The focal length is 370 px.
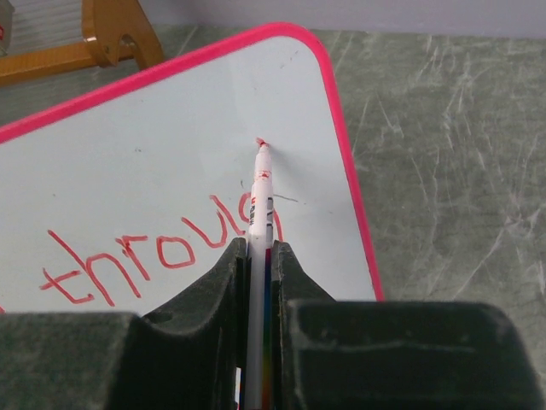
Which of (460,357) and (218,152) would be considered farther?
(218,152)

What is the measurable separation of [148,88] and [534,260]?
0.396 meters

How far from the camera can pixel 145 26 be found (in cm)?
37.7

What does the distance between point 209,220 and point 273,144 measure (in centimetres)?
5.4

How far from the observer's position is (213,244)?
8.32 inches

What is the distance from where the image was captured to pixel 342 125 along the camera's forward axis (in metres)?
0.191

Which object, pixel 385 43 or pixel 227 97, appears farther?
pixel 385 43

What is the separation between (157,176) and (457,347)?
0.171m

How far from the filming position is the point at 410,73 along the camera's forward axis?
45.0 cm

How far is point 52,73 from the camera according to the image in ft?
1.024

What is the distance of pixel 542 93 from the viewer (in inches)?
16.74

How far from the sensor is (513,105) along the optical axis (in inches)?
16.69

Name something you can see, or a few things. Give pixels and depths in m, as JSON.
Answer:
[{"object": "marker", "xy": [260, 183], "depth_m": 0.165}]

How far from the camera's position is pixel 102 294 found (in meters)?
0.214

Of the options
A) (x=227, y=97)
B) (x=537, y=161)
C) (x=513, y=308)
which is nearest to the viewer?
(x=227, y=97)

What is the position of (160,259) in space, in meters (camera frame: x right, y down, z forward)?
(-0.063, 0.030, 0.209)

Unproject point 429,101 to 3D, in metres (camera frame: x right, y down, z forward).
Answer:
(0.187, -0.123, 0.436)

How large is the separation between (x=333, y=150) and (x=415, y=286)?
0.236 m
